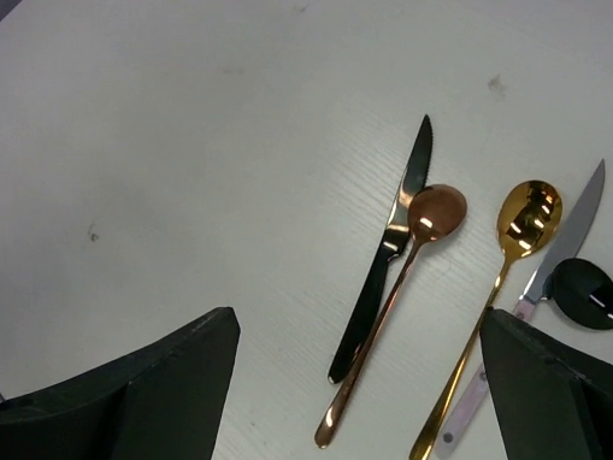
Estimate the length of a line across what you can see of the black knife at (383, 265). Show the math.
Actual size ≈ 19.7 cm
Edges: (339, 382), (432, 136)
Size in the image = √((432 − 339)² + (382 − 136)²) = 263 px
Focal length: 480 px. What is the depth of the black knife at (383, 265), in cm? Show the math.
Depth = focal length × actual size ÷ size in the image = 480 × 19.7 ÷ 263 = 36.0 cm
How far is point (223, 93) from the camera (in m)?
0.42
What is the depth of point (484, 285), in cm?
33.1
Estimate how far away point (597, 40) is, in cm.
37.1
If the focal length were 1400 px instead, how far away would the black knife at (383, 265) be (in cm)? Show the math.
Depth = focal length × actual size ÷ size in the image = 1400 × 19.7 ÷ 263 = 104.9 cm
